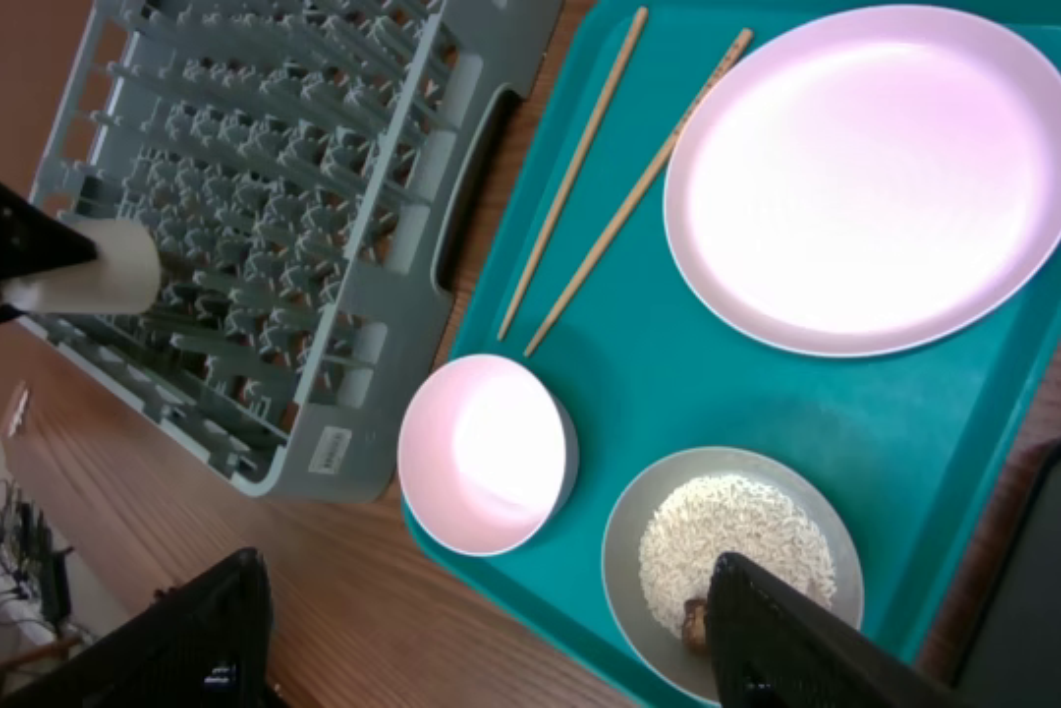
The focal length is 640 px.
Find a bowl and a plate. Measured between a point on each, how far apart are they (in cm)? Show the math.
Bowl: pixel (488, 441), depth ≈ 42.8 cm
Plate: pixel (877, 170), depth ≈ 33.3 cm
Offset in the image plane ≈ 25.7 cm
Depth offset = 42.8 − 33.3 = 9.5 cm
Straight-line distance = √(offset in the image plane² + depth offset²) = √(25.7² + 9.5²) = 27.4 cm
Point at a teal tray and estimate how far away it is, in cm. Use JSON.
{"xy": [894, 425], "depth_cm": 31.5}
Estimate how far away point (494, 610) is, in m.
0.417
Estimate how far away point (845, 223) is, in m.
0.337
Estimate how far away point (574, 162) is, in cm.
43.3
